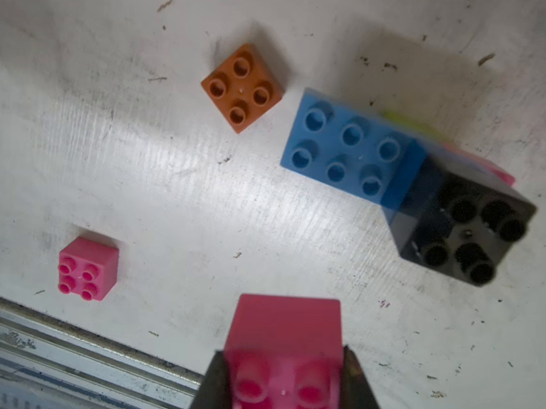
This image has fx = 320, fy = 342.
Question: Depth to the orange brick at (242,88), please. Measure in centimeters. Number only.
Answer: 16.7

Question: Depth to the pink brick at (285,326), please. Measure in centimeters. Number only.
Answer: 9.3

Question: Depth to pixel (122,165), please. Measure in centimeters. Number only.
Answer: 21.0

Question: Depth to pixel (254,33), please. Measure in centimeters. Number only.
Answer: 17.1

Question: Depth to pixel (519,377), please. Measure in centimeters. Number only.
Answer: 25.0

